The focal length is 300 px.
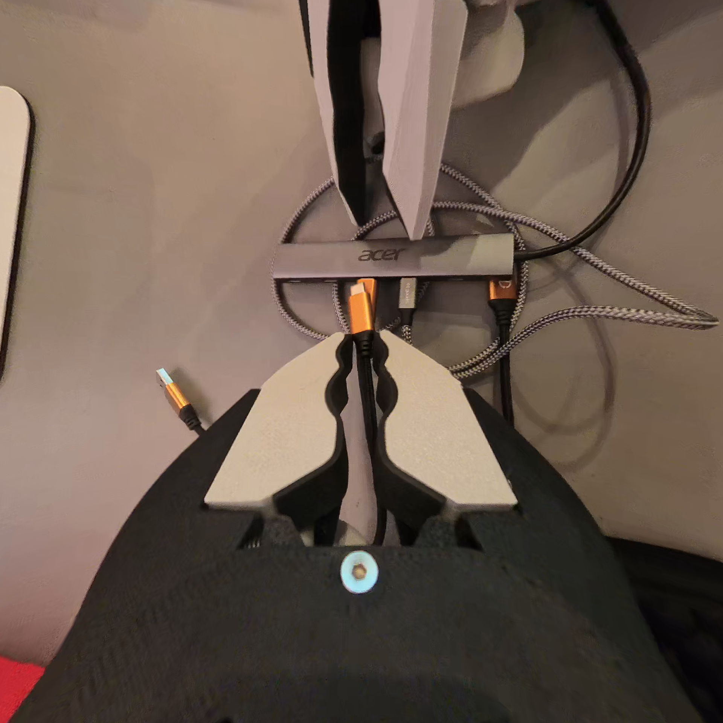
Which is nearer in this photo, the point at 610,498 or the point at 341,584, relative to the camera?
the point at 341,584

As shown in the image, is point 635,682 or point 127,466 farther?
point 127,466

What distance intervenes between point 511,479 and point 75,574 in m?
0.29

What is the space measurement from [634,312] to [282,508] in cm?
13.9

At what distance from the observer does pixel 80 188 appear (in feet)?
0.68

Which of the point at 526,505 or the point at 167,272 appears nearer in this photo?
the point at 526,505

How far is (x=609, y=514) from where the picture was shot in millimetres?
144

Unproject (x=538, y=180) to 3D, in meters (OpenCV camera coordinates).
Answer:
(0.089, -0.091, 0.153)

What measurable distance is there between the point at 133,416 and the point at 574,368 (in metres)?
0.26

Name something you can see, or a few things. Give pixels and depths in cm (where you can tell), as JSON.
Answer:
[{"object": "orange-collared black USB-C cable", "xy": [362, 309]}, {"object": "slim grey metal hub", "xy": [395, 256], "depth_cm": 15.0}, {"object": "grey desk", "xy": [156, 234], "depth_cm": 19.6}, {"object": "silver screw", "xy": [359, 572], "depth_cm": 5.1}]

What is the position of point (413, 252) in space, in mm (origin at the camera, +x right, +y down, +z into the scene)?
(25, -53, 148)

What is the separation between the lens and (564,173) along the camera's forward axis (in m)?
0.15

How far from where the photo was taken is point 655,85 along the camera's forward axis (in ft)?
0.47

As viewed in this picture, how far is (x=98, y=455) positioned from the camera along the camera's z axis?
0.661 ft

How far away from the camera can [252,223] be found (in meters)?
0.18

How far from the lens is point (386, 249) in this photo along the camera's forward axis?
5.97 inches

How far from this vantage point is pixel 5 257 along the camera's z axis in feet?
0.70

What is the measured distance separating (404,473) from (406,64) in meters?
0.11
